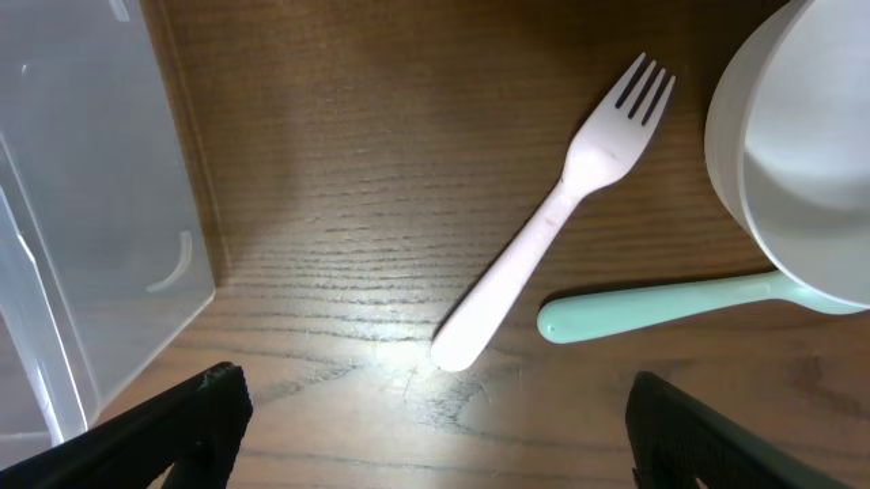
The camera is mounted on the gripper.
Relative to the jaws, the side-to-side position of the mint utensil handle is 6.8 centimetres right.
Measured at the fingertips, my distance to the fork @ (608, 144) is 12.6 centimetres.
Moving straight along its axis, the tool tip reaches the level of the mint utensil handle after 9.8 centimetres.
